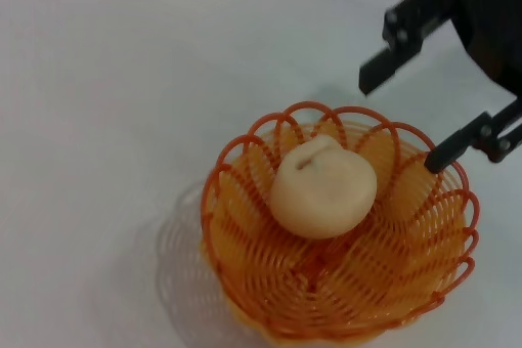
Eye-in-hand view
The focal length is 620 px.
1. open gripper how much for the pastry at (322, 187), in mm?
52 millimeters.
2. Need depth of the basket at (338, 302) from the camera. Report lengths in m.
0.304 meters.
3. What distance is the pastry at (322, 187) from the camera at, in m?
0.313 meters.
